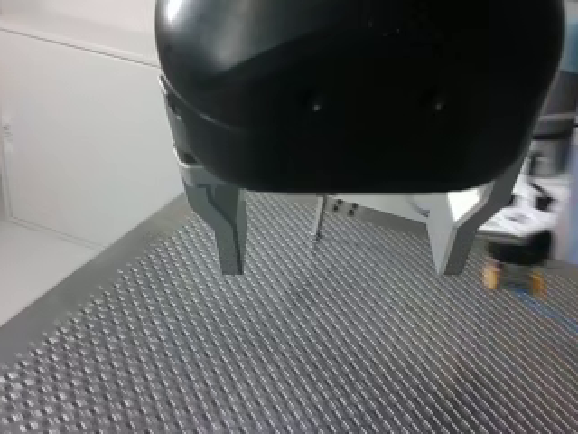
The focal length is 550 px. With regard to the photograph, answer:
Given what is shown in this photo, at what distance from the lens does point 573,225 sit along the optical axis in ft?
3.395

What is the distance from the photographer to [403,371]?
0.638 meters

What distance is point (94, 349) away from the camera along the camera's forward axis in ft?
1.974

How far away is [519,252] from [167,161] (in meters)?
1.264

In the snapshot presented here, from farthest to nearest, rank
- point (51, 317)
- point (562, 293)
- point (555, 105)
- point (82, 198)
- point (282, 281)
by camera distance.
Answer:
point (82, 198) → point (562, 293) → point (282, 281) → point (51, 317) → point (555, 105)

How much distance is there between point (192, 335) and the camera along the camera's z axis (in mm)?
643

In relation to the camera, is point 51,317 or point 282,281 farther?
point 282,281

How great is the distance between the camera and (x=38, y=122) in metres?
1.814

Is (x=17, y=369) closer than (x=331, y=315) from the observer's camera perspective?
Yes

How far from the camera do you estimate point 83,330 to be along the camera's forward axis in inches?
24.73

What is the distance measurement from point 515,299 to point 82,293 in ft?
1.996

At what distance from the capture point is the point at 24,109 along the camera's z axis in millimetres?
1811

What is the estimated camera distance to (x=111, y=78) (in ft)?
5.393

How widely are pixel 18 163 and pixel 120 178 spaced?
40.9cm

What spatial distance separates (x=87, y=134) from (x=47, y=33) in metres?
0.310

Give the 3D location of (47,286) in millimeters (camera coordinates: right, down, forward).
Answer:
(-784, 227, 1803)

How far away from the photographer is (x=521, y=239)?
21.45 inches

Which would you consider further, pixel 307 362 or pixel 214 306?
pixel 214 306

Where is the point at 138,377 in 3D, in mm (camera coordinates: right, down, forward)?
(-159, 168, 577)

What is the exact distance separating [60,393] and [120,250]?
0.265 m

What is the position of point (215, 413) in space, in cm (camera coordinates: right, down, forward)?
(-7.4, 19.7, 54.9)

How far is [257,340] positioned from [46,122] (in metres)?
1.446

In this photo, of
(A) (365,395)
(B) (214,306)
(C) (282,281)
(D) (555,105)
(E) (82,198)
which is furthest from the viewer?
(E) (82,198)
